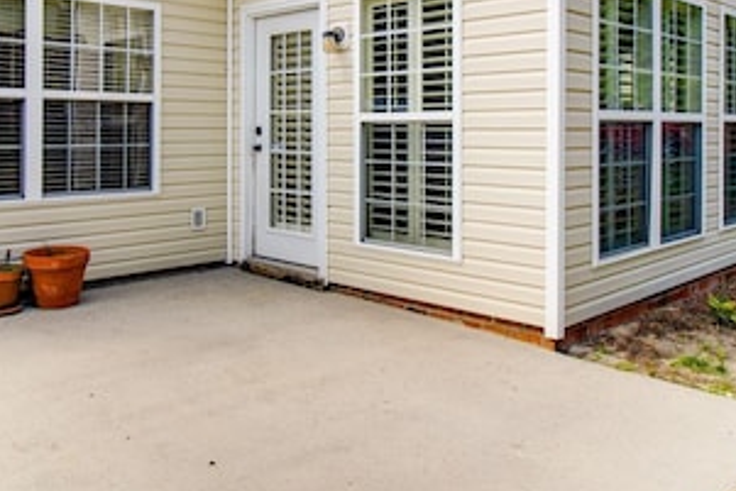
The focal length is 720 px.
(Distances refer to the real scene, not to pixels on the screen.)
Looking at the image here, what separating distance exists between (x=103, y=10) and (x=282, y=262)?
2.44 meters

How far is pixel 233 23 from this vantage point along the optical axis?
5955 millimetres

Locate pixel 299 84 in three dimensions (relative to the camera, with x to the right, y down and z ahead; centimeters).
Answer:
(-56, -131, 564)

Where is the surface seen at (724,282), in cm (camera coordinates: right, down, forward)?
(301, 27, 641)

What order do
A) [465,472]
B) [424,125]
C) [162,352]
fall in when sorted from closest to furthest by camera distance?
[465,472], [162,352], [424,125]

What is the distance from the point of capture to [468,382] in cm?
368

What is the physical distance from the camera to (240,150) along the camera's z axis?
19.9ft

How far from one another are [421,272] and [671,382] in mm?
1599

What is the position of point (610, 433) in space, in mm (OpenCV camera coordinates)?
(977, 743, 3145)

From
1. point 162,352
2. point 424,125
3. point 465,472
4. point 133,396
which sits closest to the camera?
point 465,472

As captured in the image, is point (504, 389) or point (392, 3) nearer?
point (504, 389)

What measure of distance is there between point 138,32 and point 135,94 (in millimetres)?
490

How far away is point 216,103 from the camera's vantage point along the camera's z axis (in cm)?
601

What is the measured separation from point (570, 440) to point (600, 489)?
40cm

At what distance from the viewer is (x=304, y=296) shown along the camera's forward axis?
5.27 m

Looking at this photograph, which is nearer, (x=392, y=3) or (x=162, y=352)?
(x=162, y=352)

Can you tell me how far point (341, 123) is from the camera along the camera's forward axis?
17.2ft

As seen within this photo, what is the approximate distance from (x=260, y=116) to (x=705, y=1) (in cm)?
376

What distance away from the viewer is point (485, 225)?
449 centimetres

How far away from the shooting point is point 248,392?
3.45 metres

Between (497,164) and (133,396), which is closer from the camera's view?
(133,396)

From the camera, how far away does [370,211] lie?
17.0ft

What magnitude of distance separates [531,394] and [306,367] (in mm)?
1111
